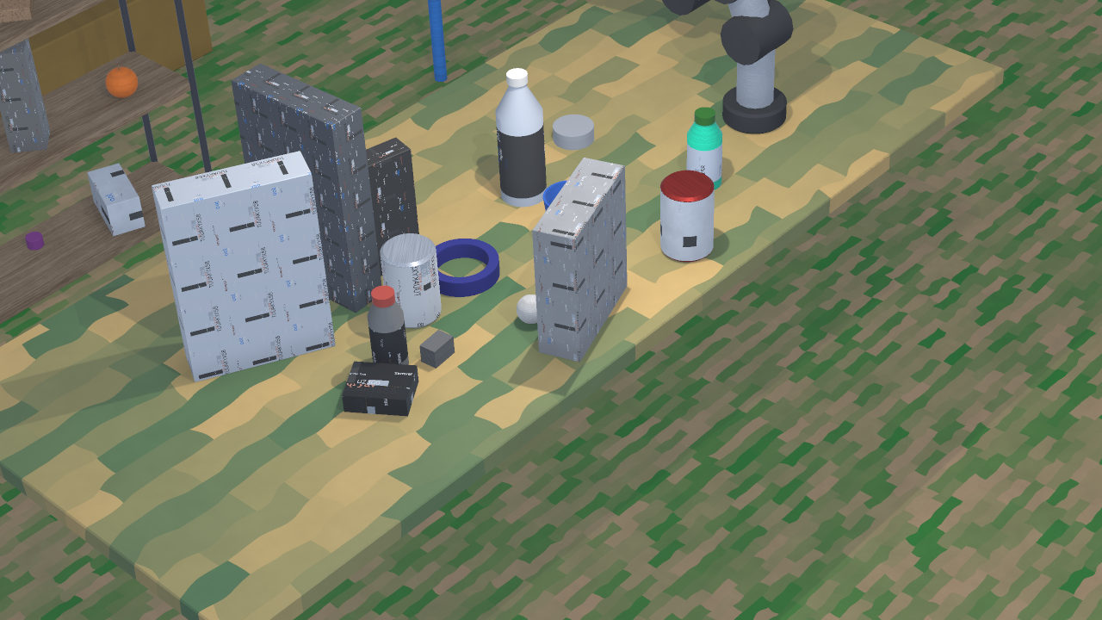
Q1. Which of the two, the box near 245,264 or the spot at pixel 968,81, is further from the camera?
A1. the spot at pixel 968,81

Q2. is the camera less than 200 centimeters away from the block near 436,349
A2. no

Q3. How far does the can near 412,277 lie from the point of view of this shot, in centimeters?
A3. about 257 centimeters

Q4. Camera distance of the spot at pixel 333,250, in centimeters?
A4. about 261 centimeters

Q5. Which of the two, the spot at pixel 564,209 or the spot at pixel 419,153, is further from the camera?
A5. the spot at pixel 419,153

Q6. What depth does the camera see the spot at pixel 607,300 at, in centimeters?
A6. about 261 centimeters

